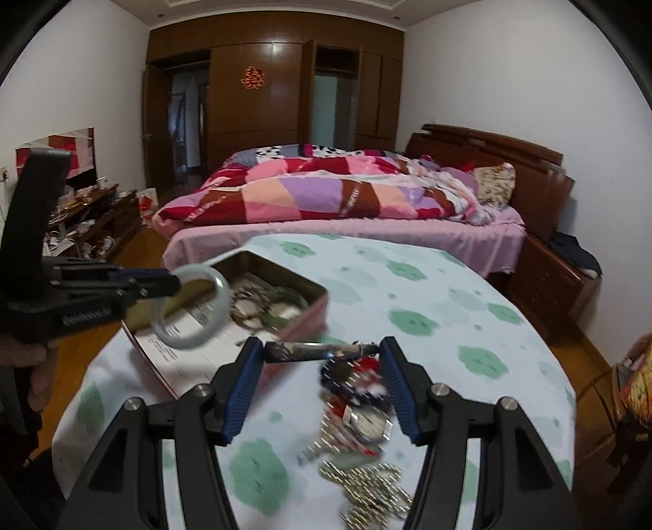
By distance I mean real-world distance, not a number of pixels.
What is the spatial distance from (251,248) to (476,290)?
39.2cm

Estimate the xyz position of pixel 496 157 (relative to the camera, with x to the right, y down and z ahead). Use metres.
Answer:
(1.353, -0.914, 1.363)

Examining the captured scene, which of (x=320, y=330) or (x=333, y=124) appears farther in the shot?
(x=333, y=124)

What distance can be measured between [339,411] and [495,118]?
2454mm

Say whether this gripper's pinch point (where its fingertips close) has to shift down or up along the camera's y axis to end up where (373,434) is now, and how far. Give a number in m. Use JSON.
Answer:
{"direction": "down", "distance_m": 0.090}

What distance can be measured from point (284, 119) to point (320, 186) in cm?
247.5

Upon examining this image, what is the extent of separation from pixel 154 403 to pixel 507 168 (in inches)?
77.85

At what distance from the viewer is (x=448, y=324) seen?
0.294 metres

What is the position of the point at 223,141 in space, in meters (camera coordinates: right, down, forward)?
(-1.226, -1.772, 2.714)

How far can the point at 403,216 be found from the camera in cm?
104.4

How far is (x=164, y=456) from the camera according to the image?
0.133m

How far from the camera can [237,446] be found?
0.162 metres

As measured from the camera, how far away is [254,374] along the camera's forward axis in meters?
0.096

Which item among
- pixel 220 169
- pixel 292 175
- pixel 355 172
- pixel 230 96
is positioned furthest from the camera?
pixel 230 96

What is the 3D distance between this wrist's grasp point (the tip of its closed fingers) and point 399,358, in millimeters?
48

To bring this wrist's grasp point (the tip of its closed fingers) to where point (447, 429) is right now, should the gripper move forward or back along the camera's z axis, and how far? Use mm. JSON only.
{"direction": "back", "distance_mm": 76}

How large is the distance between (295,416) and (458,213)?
4.162 feet

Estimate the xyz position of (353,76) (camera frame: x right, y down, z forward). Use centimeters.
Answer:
(49.1, -275.7, 257.1)

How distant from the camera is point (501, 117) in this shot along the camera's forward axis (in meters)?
1.343

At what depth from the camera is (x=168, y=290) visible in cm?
17.4

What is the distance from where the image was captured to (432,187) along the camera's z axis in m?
1.226

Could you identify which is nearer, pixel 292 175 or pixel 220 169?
pixel 292 175

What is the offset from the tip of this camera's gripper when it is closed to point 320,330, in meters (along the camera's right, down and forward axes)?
(0.002, 0.024, 0.158)

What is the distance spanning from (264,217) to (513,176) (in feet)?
5.361

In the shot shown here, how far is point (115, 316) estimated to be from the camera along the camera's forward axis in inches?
4.38

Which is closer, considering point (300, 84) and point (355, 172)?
point (355, 172)

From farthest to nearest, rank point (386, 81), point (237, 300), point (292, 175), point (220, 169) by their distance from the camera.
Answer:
point (386, 81) > point (220, 169) > point (292, 175) > point (237, 300)
